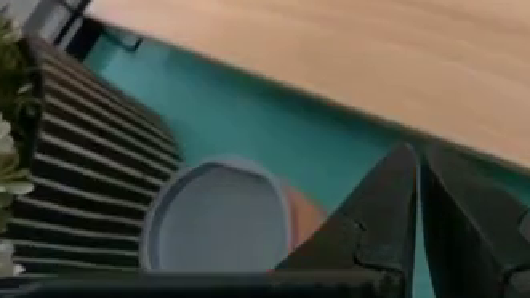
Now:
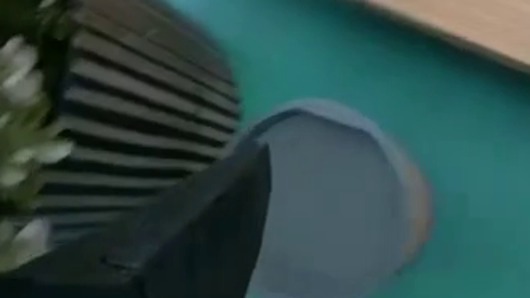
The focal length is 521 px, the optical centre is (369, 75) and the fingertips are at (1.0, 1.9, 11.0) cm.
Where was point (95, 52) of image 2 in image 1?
[57, 125]
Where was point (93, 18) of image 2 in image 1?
[55, 102]
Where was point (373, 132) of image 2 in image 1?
[266, 175]
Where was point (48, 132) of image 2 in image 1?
[20, 173]
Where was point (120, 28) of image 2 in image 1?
[78, 108]
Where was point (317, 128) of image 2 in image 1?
[229, 178]
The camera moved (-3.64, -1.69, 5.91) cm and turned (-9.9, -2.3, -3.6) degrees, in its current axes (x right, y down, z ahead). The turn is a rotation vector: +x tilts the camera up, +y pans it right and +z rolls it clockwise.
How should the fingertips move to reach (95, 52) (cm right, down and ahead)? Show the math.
Match in image 1: (57, 125)
Lens distortion: small
Without the rotation = (57, 125) rotated by (9.9, 2.3, 3.6) degrees = (85, 16)
Shift in y = 16 - 52 = -36 px
Pixels from centre = 16 - 75 = -59 px
Depth = (focal length * move down - pixels from centre * move ahead) / shift = (521 * (-1.69) - (-59) * 5.91) / (-36) = (-880.49 - (-348.69)) / (-36) = -531.8 / (-36) = 14.8 cm
Right of the camera = (x - centre x) * depth / focal length = (95 - 369) * 14.8 / 521 = -7.8 cm
Down from the camera = (y - centre y) * depth / focal length = (52 - 75) * 14.8 / 521 = -0.7 cm
Offset = (right, down, depth) - fingertips = (-7.8, -0.7, 14.8) - (1.0, 1.9, 11.0) = (-8.8, -2.6, 3.8) cm
Would closing now pinch that exact spot? no
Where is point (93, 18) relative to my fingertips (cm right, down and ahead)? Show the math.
Match in image 1: (55, 102)
Lens distortion: small
Without the rotation = (55, 102) rotated by (9.9, 2.3, 3.6) degrees = (82, -7)
Shift in y = -7 - 18 = -25 px
Pixels from centre = -7 - 75 = -82 px
Depth = (focal length * move down - pixels from centre * move ahead) / shift = (521 * (-1.69) - (-82) * 5.91) / (-25) = (-880.49 - (-484.62)) / (-25) = -395.87 / (-25) = 15.8 cm
Right of the camera = (x - centre x) * depth / focal length = (93 - 369) * 15.8 / 521 = -8.4 cm
Down from the camera = (y - centre y) * depth / focal length = (18 - 75) * 15.8 / 521 = -1.7 cm
Offset = (right, down, depth) - fingertips = (-8.4, -1.7, 15.8) - (1.0, 1.9, 11.0) = (-9.4, -3.6, 4.8) cm
Would closing now pinch that exact spot? no
